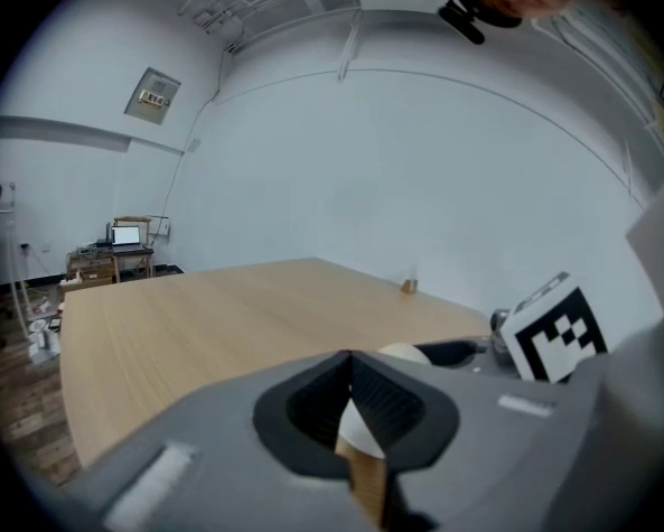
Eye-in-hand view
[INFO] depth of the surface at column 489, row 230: 62 cm
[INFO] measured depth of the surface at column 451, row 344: 17 cm
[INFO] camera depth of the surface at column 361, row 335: 32 cm
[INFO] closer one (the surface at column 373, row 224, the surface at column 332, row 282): The surface at column 332, row 282
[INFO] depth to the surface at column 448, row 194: 68 cm
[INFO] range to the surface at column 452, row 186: 66 cm
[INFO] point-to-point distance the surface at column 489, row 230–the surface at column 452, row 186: 28 cm
